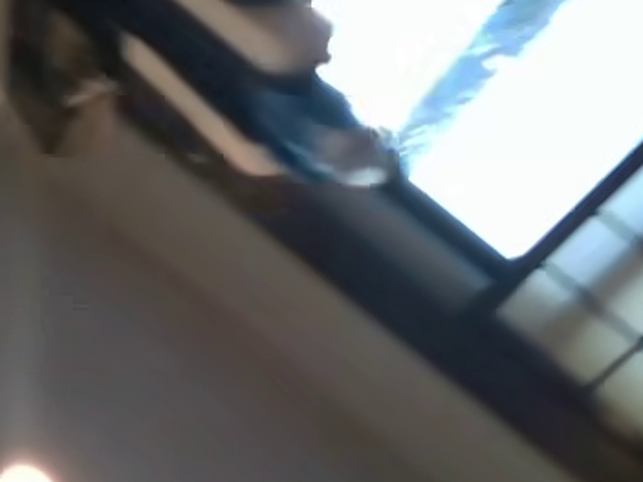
> What is the direct line distance between the point at (482, 33) and the point at (392, 400)?
a) 0.41 m
b) 0.74 m
c) 0.23 m
b
> What distance is the point at (468, 202) from the camera at?
a) 2.27 m
b) 1.36 m
c) 3.79 m
d) 6.32 m
a
> Distance of the point at (325, 297) from the lens?
a) 2.17 m
b) 1.35 m
a
> What depth does the camera see the point at (612, 266) at?
a) 1.27 m
b) 2.26 m
c) 0.71 m
b
> please estimate depth for the point at (416, 259)
a) 1.08 m
b) 2.20 m
c) 9.10 m
d) 4.47 m
b
> Estimate depth: the point at (392, 400).
a) 3.90 m
b) 2.22 m
b
